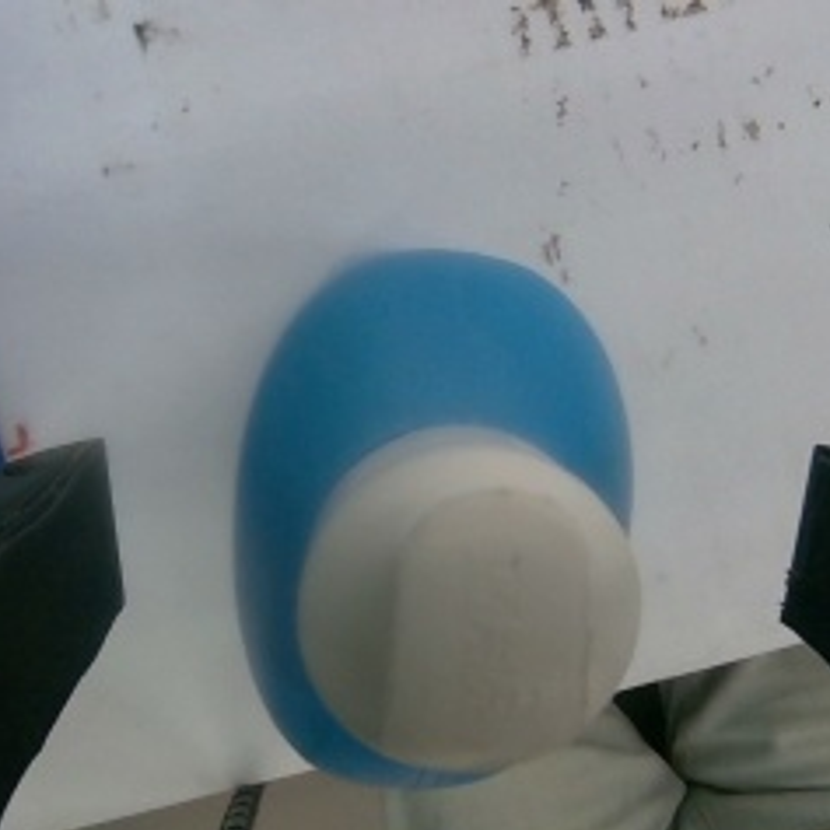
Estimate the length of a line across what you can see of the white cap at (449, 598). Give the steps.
True span: about 3.0 cm
Edges: (302, 598), (639, 598)
Apparent span = 639 - 302 = 337 px
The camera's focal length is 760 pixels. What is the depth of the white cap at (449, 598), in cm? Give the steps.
Distance = focal length * true span / apparent span = 760 * 3.0 / 337 = 6.8 cm
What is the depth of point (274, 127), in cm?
23.9
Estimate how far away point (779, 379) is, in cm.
26.2
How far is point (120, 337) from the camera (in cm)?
24.8
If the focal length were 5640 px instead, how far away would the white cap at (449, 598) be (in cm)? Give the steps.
Distance = focal length * true span / apparent span = 5640 * 3.0 / 337 = 50.2 cm
